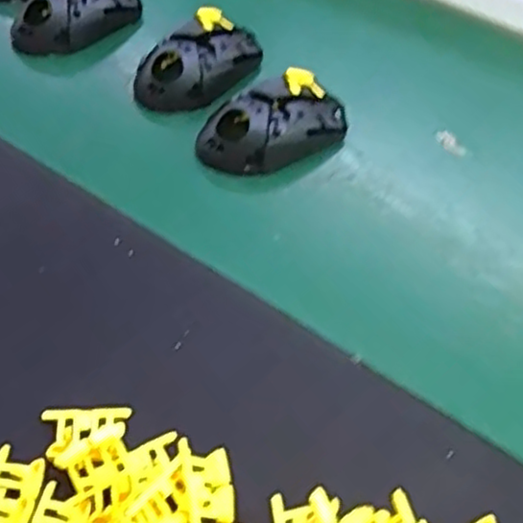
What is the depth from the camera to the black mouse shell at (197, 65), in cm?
56.5
